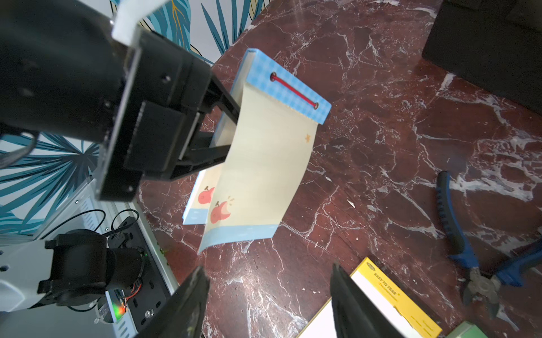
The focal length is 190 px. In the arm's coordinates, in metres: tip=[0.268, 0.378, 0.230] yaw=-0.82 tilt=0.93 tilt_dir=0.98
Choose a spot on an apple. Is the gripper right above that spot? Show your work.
Apple: pixel (219, 214)
Where the gripper would land: (309, 265)
Error right in the picture ≈ -0.060 m
Error up in the picture ≈ 0.041 m
Picture right, in the arm's axes = (cos(yaw), sin(yaw)) = (cos(-0.82), sin(-0.82)) = (0.682, -0.731)
Picture up, in the arm's axes = (-sin(yaw), cos(yaw)) = (0.731, 0.682)
Move = error right · picture right + error up · picture up = -0.060 · (0.682, -0.731) + 0.041 · (0.731, 0.682) = (-0.011, 0.072) m
Goal = tip + move = (0.268, 0.378) + (-0.011, 0.072) = (0.257, 0.450) m
Length of the move = √((-0.011)² + 0.072²) = 0.073 m
Lined up (within 0.02 m)? 0.073 ≥ 0.02, so no
